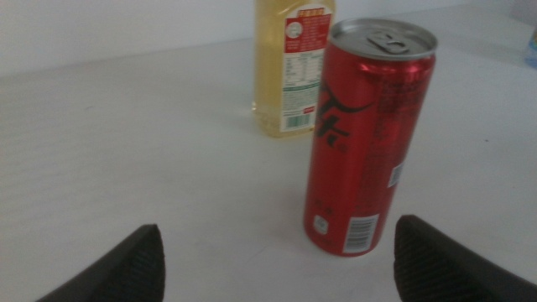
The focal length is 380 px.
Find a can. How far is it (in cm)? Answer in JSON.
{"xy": [379, 54], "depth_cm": 17.4}
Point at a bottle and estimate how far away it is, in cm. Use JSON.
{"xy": [294, 21], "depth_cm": 30.5}
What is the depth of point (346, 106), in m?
0.192
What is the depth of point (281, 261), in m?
0.262
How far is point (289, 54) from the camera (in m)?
0.322
